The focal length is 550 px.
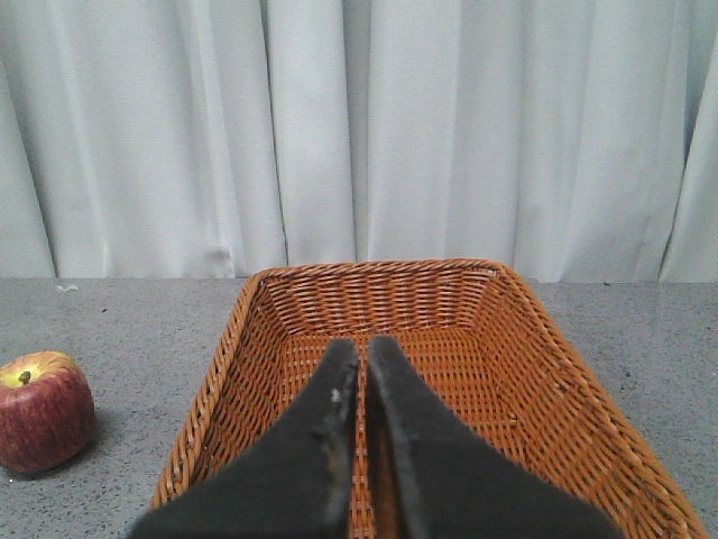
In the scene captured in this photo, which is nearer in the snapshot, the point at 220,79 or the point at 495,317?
the point at 495,317

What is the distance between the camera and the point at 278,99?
1.896ft

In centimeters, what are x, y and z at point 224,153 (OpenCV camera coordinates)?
(-14.4, -10.0, 59.4)

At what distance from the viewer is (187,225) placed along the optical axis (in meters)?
0.638

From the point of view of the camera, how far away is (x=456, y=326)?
0.510 m

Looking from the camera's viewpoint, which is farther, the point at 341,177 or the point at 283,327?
the point at 341,177

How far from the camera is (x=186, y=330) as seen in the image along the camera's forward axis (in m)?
0.544

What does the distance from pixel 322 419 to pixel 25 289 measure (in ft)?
2.238

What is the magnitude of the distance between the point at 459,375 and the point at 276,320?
16.9 centimetres

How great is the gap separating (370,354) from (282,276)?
16.16 inches

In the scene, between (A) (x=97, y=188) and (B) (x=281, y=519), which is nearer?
(B) (x=281, y=519)

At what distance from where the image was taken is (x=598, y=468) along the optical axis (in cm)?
30.1

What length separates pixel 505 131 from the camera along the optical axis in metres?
0.587

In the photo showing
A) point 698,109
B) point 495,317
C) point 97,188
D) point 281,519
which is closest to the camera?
point 281,519

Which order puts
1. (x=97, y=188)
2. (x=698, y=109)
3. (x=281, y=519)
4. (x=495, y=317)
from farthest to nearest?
(x=97, y=188) > (x=698, y=109) > (x=495, y=317) > (x=281, y=519)

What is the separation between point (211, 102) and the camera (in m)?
0.574

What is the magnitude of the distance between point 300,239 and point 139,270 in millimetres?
201

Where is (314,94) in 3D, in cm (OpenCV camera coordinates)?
(-4.6, -15.5, 56.5)

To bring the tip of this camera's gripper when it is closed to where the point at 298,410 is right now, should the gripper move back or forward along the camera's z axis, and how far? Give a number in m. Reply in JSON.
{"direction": "back", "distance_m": 0.036}

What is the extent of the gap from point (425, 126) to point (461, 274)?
0.554 feet

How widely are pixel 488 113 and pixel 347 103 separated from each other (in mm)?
148

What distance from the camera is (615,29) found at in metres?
0.526

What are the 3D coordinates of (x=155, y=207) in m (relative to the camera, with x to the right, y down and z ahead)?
(-0.233, -0.045, 0.633)

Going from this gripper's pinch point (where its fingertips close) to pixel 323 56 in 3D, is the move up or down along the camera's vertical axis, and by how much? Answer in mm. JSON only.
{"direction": "up", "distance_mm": 222}

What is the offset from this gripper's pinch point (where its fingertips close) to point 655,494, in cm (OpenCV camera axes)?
(13.7, 8.1, 14.1)

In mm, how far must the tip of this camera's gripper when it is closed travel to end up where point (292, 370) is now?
347

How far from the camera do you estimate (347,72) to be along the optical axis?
0.577m
